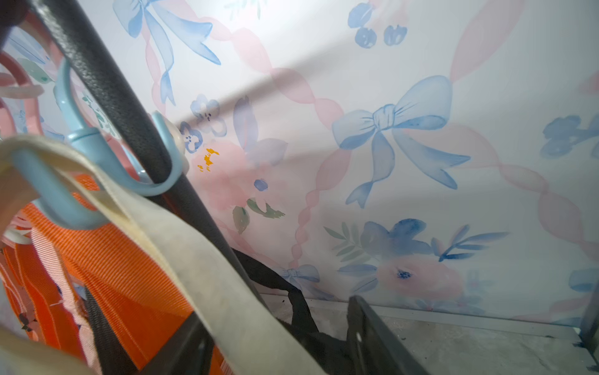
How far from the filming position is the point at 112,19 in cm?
34.0

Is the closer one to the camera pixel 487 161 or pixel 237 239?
pixel 487 161

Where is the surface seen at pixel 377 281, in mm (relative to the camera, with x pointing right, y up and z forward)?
(198, -190, 454)

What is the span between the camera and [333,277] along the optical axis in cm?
49.8

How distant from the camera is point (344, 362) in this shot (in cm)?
21.3

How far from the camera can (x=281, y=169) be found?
386 millimetres

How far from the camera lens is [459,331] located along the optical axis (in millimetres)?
388

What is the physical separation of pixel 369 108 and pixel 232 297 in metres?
0.281

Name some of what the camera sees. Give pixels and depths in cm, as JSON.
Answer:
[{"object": "light blue hook", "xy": [96, 152], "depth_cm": 8.8}]

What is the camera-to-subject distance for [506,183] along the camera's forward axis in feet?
0.903

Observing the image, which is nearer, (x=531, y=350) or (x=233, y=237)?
(x=531, y=350)

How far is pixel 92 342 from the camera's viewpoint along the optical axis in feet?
0.573

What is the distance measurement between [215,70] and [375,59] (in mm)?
232

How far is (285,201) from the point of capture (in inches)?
16.69

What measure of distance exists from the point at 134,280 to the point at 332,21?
0.297 m

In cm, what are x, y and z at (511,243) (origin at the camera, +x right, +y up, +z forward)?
(33.9, -7.8, 31.4)

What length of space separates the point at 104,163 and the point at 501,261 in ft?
1.644
